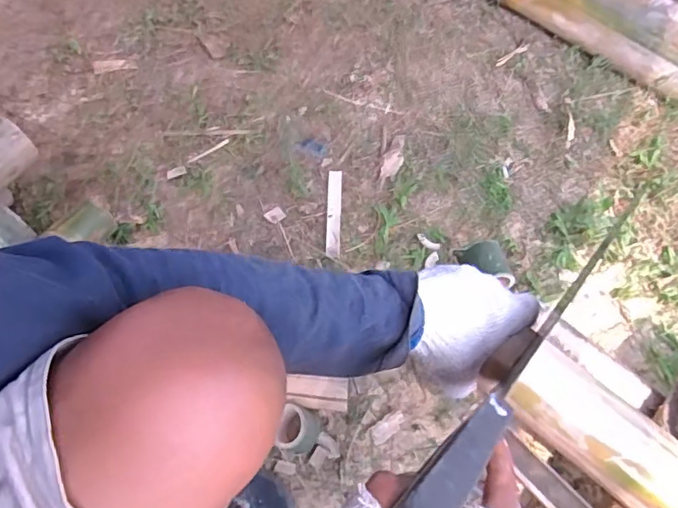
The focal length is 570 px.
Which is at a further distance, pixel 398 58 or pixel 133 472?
pixel 398 58

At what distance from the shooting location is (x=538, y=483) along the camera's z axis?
50.3 centimetres

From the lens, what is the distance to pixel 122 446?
24.2cm

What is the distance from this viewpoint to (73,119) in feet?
3.13

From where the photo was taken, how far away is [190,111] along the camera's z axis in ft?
3.20

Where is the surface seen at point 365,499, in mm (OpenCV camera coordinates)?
(14, 130, 304)

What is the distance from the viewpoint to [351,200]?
36.02 inches

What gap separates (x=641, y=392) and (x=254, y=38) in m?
0.87

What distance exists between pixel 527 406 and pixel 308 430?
299mm

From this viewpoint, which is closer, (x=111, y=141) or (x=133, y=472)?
(x=133, y=472)

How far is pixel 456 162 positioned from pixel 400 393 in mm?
415

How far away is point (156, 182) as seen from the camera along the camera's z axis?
891mm

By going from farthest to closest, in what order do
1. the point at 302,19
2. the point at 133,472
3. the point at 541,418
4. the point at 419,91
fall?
1. the point at 302,19
2. the point at 419,91
3. the point at 541,418
4. the point at 133,472

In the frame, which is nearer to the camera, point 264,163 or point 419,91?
point 264,163

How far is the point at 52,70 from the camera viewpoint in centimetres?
101.7

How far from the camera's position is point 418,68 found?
3.498ft

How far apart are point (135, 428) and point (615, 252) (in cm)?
79.1

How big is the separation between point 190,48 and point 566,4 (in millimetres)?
715

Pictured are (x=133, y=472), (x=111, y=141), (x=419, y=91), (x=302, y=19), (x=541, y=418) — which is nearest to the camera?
(x=133, y=472)

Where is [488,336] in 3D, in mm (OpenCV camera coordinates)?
(124, 69, 484)

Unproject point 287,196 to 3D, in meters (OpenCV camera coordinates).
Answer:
(-0.082, -0.090, 0.902)

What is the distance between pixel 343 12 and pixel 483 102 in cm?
36.1

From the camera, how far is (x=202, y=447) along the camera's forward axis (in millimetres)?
241
